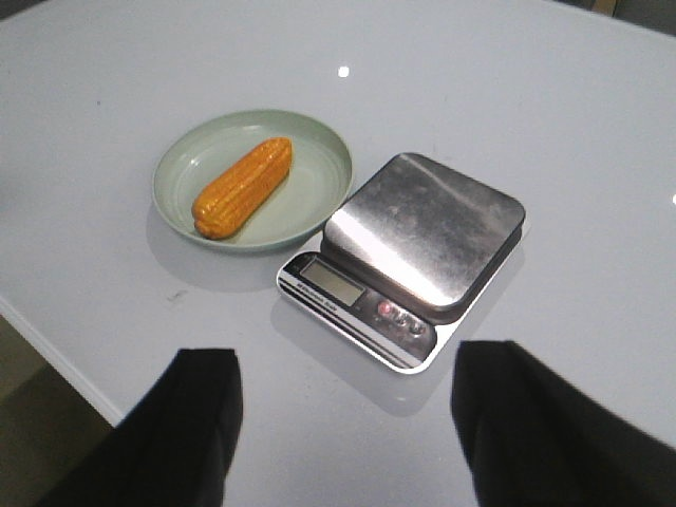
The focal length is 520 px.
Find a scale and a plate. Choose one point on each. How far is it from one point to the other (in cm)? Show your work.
Scale: pixel (399, 263), depth ≈ 41.9 cm
Plate: pixel (318, 184), depth ≈ 52.8 cm
Gap across the image ≈ 10.3 cm
Depth gap = 52.8 - 41.9 = 10.9 cm
Distance = √(gap across the image² + depth gap²) = √(10.3² + 10.9²) = 15.0 cm
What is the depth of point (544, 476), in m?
0.078
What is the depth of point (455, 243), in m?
0.431
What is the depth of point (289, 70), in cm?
68.4
